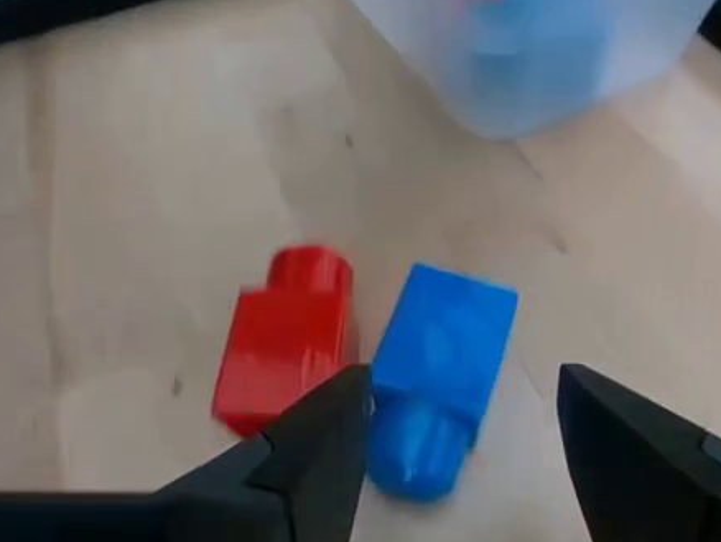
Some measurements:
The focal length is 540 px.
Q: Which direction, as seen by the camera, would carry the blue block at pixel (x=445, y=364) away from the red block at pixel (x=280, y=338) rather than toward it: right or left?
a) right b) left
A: a) right
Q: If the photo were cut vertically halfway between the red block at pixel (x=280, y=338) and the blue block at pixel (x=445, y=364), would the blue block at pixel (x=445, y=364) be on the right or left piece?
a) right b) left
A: a) right
